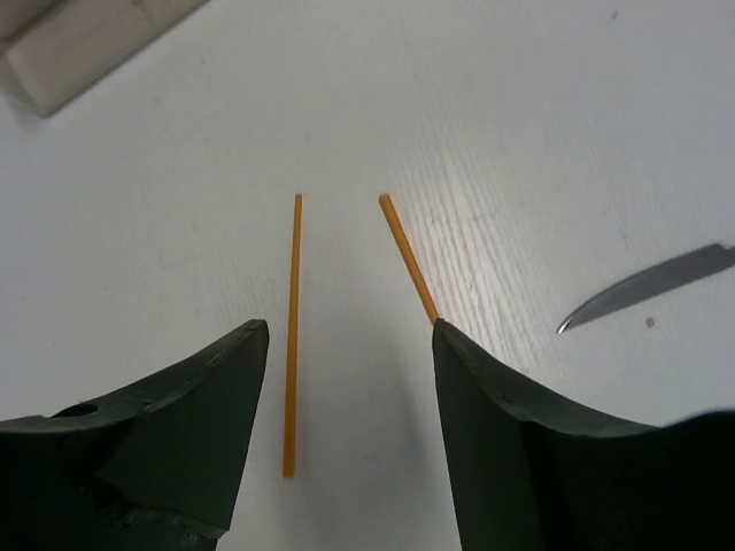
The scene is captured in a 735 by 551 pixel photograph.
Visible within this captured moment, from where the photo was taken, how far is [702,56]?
0.291m

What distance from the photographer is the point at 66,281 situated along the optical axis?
326 millimetres

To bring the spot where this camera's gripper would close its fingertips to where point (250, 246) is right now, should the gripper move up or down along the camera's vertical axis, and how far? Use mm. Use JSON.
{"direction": "up", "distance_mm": 42}

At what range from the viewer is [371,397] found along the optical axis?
29.3 centimetres

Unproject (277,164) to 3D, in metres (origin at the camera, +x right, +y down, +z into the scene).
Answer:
(-0.064, -0.083, 0.317)

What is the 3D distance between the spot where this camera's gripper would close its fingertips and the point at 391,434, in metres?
0.163

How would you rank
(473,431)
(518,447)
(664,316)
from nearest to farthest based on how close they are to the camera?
1. (518,447)
2. (473,431)
3. (664,316)

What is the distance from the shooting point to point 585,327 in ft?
0.927

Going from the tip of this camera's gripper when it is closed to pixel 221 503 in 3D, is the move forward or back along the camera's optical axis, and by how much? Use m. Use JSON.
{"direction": "back", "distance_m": 0.044}

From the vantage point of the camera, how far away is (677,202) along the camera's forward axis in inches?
11.17

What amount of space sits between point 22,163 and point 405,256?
0.991ft

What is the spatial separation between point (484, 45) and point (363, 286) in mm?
187

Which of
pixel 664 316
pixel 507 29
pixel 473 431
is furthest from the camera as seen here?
pixel 507 29

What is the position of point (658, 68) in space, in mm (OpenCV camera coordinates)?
(192, -141, 294)

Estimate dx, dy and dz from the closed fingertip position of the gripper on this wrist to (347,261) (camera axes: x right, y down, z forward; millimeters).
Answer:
(-7, -31, 155)

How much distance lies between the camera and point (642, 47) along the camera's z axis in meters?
0.296

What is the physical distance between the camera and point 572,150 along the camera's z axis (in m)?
0.295

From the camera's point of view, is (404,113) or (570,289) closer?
(570,289)

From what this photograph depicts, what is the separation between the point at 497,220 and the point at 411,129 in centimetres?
8.6

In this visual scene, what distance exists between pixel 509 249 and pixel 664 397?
13.0cm

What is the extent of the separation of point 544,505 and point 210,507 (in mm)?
72

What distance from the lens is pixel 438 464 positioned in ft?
0.931

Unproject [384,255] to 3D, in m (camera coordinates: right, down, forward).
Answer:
(0.011, -0.018, 0.302)

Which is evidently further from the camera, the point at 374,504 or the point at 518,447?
the point at 374,504

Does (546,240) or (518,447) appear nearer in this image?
(518,447)

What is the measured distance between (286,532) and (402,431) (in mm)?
100

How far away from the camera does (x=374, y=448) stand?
289 mm
